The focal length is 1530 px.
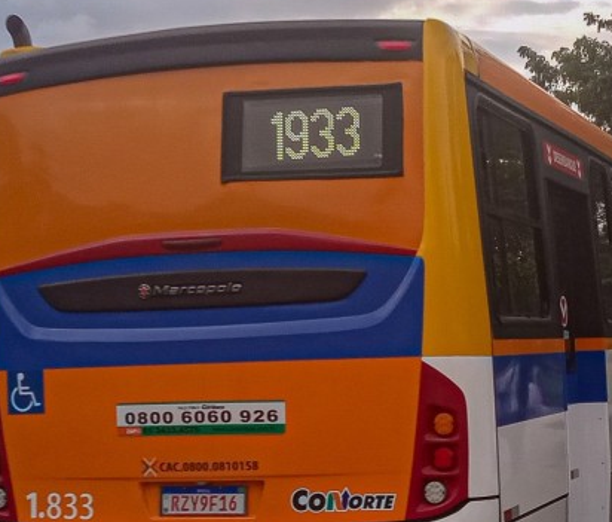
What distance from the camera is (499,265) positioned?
718 cm

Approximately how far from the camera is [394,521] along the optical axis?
21.8 ft

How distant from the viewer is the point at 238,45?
281 inches

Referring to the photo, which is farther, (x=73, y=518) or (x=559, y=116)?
(x=559, y=116)

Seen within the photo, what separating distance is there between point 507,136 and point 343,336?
1560mm

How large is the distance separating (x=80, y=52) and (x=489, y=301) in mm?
2310

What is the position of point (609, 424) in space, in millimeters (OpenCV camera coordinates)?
(1822, 979, 9122)

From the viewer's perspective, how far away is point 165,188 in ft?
23.3

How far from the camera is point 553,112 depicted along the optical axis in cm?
871

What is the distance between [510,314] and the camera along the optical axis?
7.26 metres

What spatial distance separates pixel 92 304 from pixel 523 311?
209cm

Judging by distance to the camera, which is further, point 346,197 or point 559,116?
point 559,116

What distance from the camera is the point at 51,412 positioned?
717 centimetres

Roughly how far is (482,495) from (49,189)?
249cm

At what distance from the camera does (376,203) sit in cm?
681

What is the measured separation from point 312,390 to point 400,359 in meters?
0.42

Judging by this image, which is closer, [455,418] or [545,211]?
[455,418]

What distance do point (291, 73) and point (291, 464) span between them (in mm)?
1772

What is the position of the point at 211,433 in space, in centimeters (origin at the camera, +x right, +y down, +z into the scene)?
(-43, 78, 690)

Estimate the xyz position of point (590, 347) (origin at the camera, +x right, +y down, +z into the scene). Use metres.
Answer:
(1.65, 0.50, 8.82)

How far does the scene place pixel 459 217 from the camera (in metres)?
6.77
